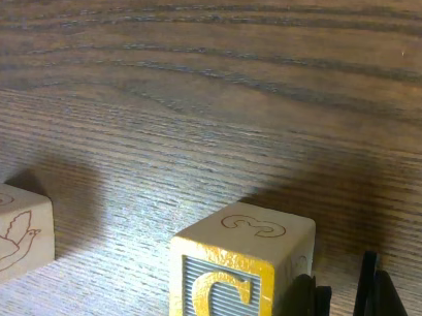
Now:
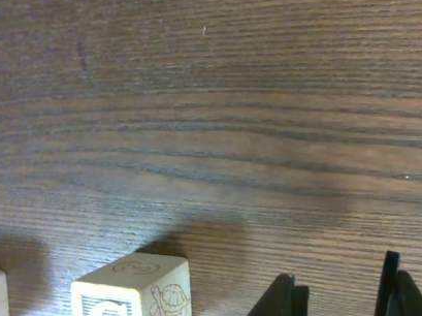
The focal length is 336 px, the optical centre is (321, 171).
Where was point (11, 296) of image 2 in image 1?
[57, 230]
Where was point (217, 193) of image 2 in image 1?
[339, 125]
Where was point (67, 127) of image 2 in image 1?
[133, 15]
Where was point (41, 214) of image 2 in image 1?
[94, 133]
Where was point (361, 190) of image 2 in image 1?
out of view
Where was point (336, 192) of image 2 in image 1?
out of view
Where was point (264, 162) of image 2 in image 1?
out of view
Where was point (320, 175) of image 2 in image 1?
out of view
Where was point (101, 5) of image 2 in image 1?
out of view
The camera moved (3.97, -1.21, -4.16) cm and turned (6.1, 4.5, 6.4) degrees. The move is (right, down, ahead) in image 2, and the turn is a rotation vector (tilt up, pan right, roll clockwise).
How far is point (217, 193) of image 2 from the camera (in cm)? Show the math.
Same point in image 1: (339, 125)
Lens distortion: small
Corrected for the turn = (339, 125) rotated by (-6.1, -4.5, -6.4) degrees = (309, 161)
Parallax in x = 309 - 217 = 92 px
Pixels from centre = 309 - 321 = -12 px
Depth = (focal length * move right - pixels from centre * move ahead) / parallax = (336 * 3.97 - (-12) * (-4.16)) / 92 = (1333.92 - 49.92) / 92 = 1284 / 92 = 14.0 cm
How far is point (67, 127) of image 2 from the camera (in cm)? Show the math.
Same point in image 1: (133, 15)
Lens distortion: small
Corrected for the turn = (133, 15) rotated by (-6.1, -4.5, -6.4) degrees = (91, 73)
Parallax in y = 73 - 127 = -54 px
Pixels from centre = 73 - 171 = -98 px
Depth = (focal length * move down - pixels from centre * move ahead) / parallax = (336 * (-1.21) - (-98) * (-4.16)) / (-54) = (-406.56 - 407.68) / (-54) = -814.24 / (-54) = 15.1 cm
